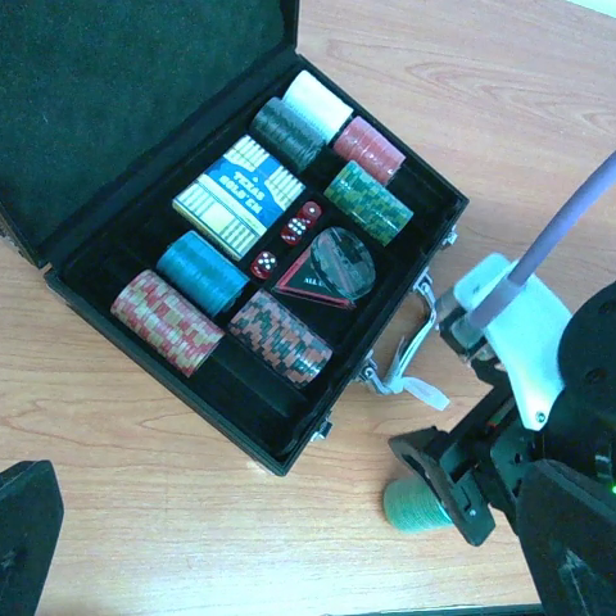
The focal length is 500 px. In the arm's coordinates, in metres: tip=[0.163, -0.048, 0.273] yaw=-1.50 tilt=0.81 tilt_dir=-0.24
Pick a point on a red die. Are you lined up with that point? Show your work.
Red die: at (262, 266)
Where the gripper would land if lowered straight down: (166, 484)
Gap right in the picture ≈ 0.057 m
Gap up in the picture ≈ 0.158 m
Picture right, in the arm's axes = (cos(yaw), sin(yaw)) = (cos(-1.50), sin(-1.50)) = (0.071, -0.997)
Picture up, in the arm's axes = (-sin(yaw), cos(yaw)) = (0.997, 0.071)
Move = gap right × picture right + gap up × picture up = 0.057 × (0.071, -0.997) + 0.158 × (0.997, 0.071) = (0.162, -0.046) m
Target = tip + move = (0.163, -0.048) + (0.162, -0.046) = (0.325, -0.094) m
Length of the move = √(0.162² + (-0.046)²) = 0.168 m
Lined up (within 0.02 m)? 0.168 ≥ 0.02, so no
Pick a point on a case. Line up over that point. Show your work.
Case: at (75, 112)
Where the gripper would land if lowered straight down: (166, 484)
Gap right in the picture ≈ -0.077 m
Gap up in the picture ≈ 0.202 m
Picture right, in the arm's axes = (cos(yaw), sin(yaw)) = (cos(-1.50), sin(-1.50)) = (0.071, -0.997)
Picture up, in the arm's axes = (-sin(yaw), cos(yaw)) = (0.997, 0.071)
Move = gap right × picture right + gap up × picture up = -0.077 × (0.071, -0.997) + 0.202 × (0.997, 0.071) = (0.196, 0.091) m
Target = tip + move = (0.163, -0.048) + (0.196, 0.091) = (0.359, 0.043) m
Length of the move = √(0.196² + 0.091²) = 0.216 m
Lined up before the move (within 0.02 m)? 0.216 ≥ 0.02, so no
